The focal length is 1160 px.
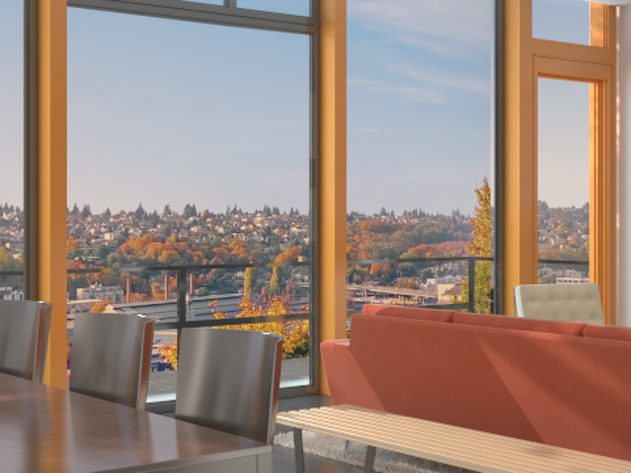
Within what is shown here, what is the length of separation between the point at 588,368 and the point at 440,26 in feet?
16.3

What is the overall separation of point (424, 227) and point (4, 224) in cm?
349

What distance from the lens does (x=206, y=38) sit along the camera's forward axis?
7.87 metres

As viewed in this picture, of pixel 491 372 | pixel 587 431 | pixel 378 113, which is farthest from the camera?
pixel 378 113

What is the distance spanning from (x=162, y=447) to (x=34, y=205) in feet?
14.3

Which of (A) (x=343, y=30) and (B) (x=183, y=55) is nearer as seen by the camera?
(B) (x=183, y=55)

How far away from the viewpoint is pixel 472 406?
212 inches

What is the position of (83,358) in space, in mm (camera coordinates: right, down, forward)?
(-806, 423, 4027)

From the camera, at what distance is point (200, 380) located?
3477mm

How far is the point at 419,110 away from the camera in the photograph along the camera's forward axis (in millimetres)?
9106

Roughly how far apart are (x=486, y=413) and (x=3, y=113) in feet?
11.4

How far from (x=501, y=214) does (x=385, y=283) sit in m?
1.37

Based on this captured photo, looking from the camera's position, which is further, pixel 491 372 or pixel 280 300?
pixel 280 300

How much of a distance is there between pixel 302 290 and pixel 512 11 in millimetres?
3056

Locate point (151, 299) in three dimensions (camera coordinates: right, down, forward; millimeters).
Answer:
(-1079, 413, 7632)

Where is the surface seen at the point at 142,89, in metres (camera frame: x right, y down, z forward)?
(-1.13, -0.96, 7.56)

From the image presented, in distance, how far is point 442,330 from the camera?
5.43 meters

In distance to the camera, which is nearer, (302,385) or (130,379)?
(130,379)

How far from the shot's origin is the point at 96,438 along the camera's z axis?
10.2 ft

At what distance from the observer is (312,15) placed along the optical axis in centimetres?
841

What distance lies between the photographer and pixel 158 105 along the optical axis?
7.64 meters

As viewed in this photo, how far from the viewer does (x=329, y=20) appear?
8.36 meters

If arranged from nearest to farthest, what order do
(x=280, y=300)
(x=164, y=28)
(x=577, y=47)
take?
(x=164, y=28), (x=280, y=300), (x=577, y=47)
